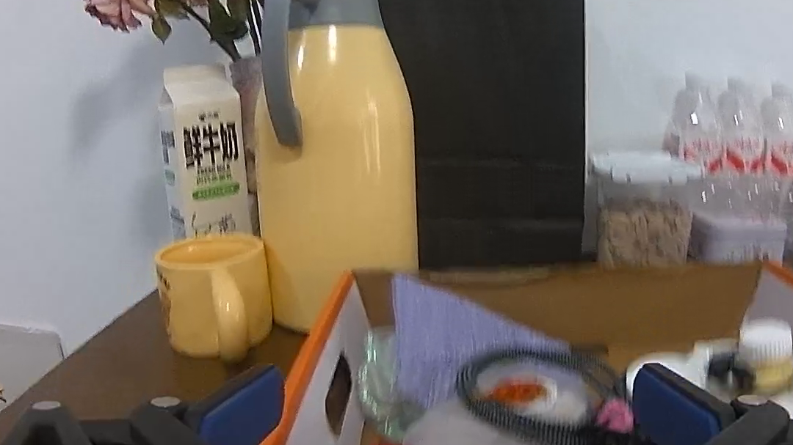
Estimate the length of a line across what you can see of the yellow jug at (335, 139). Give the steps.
Actual size ≈ 13.3 cm
Endpoints: (255, 143), (413, 137)
Apparent size = √((413 − 255)² + (143 − 137)²) = 158 px
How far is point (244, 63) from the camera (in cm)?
52.3
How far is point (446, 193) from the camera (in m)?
0.569
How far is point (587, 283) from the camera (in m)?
0.394
